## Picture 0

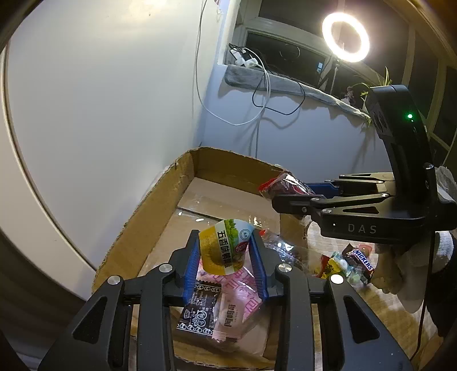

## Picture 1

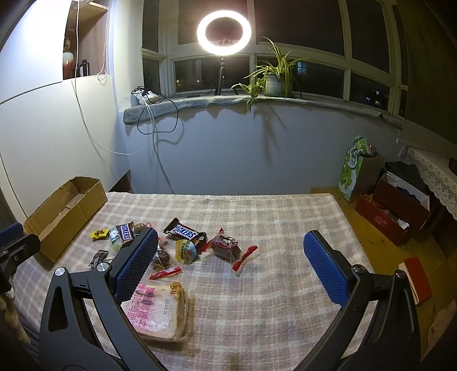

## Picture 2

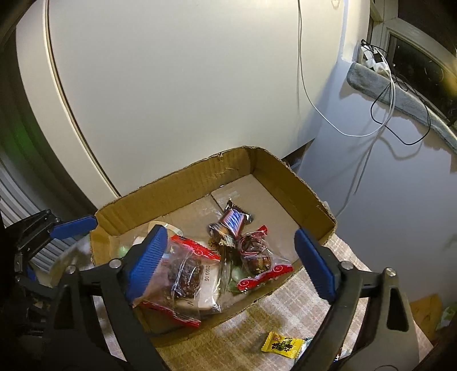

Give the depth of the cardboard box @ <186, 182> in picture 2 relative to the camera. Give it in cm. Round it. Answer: 24 cm
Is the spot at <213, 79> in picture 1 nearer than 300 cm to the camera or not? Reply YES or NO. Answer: YES
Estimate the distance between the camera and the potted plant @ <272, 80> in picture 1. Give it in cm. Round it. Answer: 62 cm
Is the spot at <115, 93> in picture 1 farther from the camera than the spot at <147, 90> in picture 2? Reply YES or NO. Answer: YES
